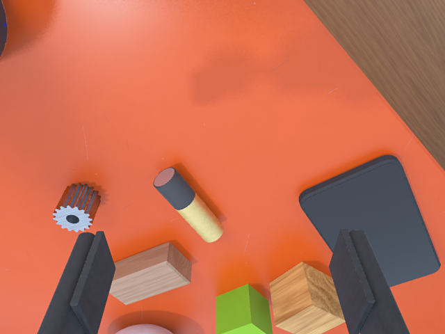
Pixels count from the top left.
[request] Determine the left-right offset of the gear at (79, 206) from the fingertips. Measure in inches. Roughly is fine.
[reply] Left by 4 inches
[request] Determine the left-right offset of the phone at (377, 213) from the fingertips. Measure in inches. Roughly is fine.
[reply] Right by 5 inches
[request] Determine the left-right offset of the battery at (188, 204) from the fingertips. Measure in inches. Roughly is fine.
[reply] Left by 1 inch
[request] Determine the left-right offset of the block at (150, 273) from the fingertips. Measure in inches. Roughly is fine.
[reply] Left by 2 inches
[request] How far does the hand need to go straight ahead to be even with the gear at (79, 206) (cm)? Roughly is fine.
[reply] 9 centimeters
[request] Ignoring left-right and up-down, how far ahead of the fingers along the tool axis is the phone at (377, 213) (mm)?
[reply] 101 millimeters
